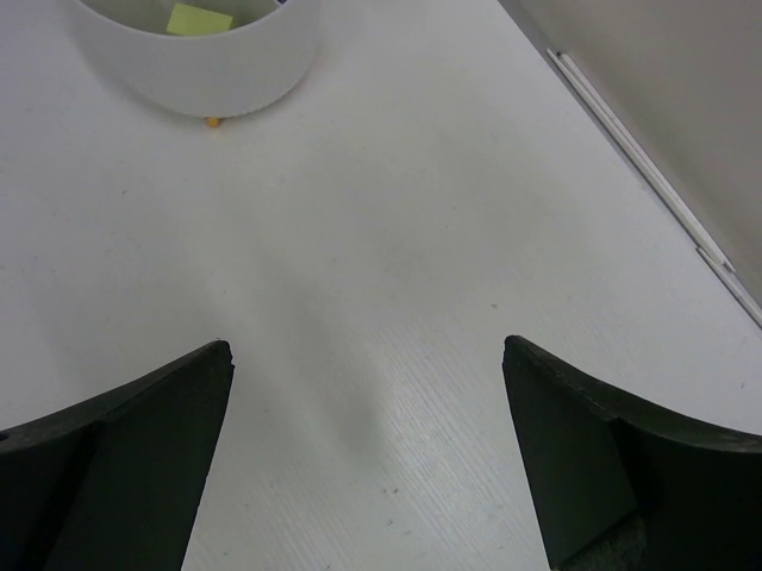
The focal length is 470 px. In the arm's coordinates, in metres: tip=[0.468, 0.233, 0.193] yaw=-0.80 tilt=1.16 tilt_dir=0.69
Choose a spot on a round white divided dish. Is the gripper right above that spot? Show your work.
Round white divided dish: at (226, 74)
Where the gripper would land: (335, 387)
Gap right in the picture ~ -0.070 m
Gap up in the picture ~ 0.173 m
Picture right, in the arm's axes = (cos(yaw), sin(yaw)) = (cos(-0.80), sin(-0.80)) = (0.697, -0.717)
Picture up, in the arm's axes = (-sin(yaw), cos(yaw)) = (0.717, 0.697)
Move = gap right * picture right + gap up * picture up = -0.070 * (0.697, -0.717) + 0.173 * (0.717, 0.697) = (0.075, 0.171) m
New position = tip + move = (0.468, 0.233) + (0.075, 0.171) = (0.543, 0.404) m
Distance to move = sqrt(0.075**2 + 0.171**2) = 0.187 m
Lined up (within 0.02 m)? 0.187 >= 0.02, so no
